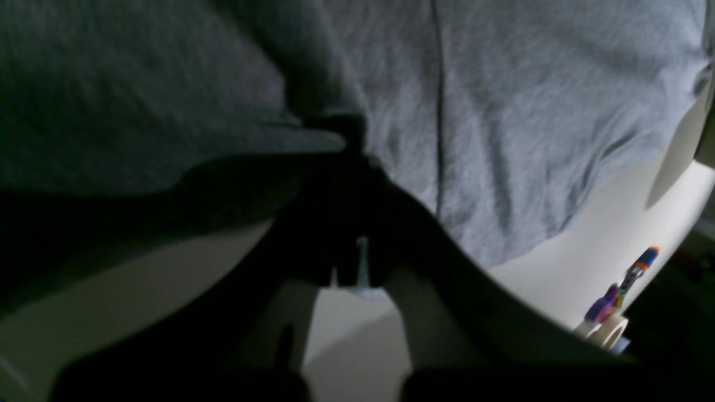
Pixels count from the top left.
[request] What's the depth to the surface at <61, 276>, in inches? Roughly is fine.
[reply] 3 in
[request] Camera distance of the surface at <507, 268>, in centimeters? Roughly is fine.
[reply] 23 cm
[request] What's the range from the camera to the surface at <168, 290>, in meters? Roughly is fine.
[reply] 0.10 m
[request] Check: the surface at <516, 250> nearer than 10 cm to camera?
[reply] no
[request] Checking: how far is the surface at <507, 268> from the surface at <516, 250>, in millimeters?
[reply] 20 mm
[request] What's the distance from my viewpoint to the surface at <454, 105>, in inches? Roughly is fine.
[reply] 5 in
